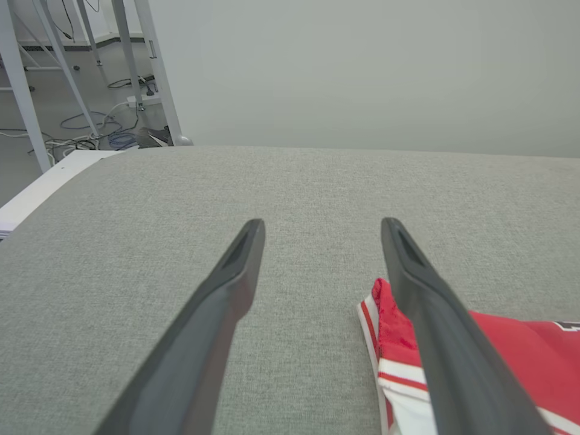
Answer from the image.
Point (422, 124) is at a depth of 622 millimetres.
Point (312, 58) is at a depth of 571 millimetres.
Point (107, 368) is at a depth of 211 millimetres.
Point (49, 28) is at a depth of 1065 millimetres.
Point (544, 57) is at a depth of 495 millimetres.
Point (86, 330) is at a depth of 232 millimetres.
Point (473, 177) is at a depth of 373 millimetres.
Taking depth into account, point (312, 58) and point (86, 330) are 564 millimetres apart.
